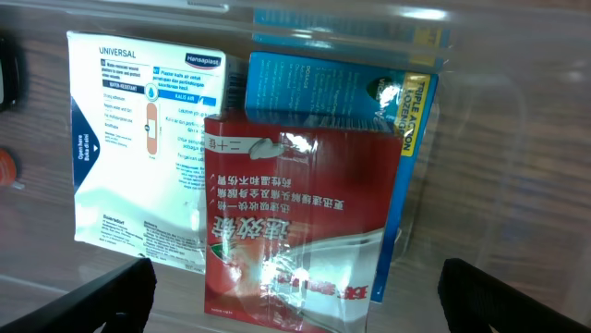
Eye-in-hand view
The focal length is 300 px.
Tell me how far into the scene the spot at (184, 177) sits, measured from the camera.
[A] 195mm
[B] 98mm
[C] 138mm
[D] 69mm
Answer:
[C]
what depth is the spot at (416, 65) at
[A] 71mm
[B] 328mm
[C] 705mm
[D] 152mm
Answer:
[D]
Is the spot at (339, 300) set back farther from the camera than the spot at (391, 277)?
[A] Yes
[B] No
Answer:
[B]
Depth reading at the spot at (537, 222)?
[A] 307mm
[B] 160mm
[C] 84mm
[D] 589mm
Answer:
[B]
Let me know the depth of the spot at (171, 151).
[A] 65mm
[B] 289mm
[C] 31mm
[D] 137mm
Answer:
[D]
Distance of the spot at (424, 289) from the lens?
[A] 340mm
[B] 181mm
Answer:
[B]
